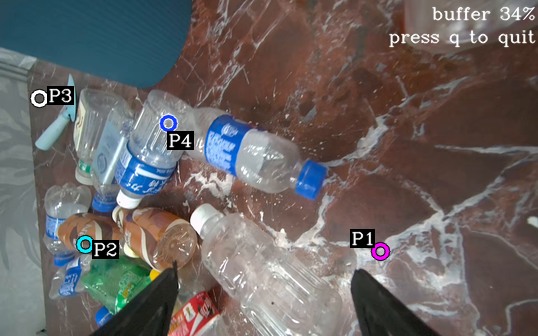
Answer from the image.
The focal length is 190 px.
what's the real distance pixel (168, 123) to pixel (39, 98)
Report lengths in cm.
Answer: 61.2
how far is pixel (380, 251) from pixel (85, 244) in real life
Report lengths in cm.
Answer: 40.9
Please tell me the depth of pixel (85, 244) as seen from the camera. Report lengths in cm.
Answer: 29.8
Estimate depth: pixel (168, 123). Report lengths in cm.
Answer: 21.5
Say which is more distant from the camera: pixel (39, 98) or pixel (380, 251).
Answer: pixel (39, 98)
